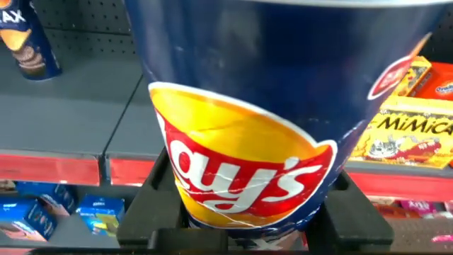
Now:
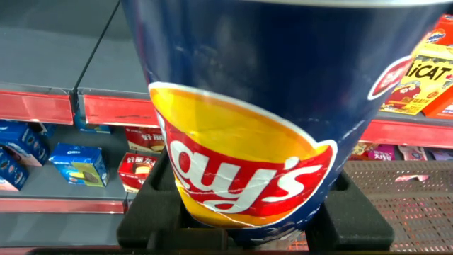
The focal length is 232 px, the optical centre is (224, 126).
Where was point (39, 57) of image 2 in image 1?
[76, 125]
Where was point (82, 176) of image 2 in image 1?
[105, 226]
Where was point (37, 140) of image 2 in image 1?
[68, 191]
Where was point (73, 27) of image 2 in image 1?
[106, 96]
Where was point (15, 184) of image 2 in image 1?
[44, 234]
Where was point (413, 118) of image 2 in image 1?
[439, 173]
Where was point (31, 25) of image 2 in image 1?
[73, 96]
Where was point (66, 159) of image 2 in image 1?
[92, 211]
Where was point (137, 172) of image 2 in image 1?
hidden
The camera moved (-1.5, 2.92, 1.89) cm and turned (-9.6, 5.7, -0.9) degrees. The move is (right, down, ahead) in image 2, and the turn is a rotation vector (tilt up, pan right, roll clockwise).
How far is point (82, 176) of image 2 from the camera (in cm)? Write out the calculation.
Same point in image 1: (105, 226)
Lens distortion: small
Corrected for the turn = (105, 226) rotated by (9.6, -5.7, 0.9) degrees = (81, 185)
Shift in y = 185 - 176 = 9 px, too small to triangulate
Depth ≈ 56.0 cm
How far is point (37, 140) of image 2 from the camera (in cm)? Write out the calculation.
Same point in image 1: (68, 191)
Lens distortion: small
Corrected for the turn = (68, 191) rotated by (9.6, -5.7, 0.9) degrees = (37, 151)
Shift in y = 151 - 140 = 11 px
Pixels from centre = 151 - 126 = 25 px
Depth = (focal length · move down - pixels from centre · move ahead) / shift = (232 · 2.92 - 25 · 1.89) / 11 = (677.44 - 47.25) / 11 = 630.19 / 11 = 57.3 cm
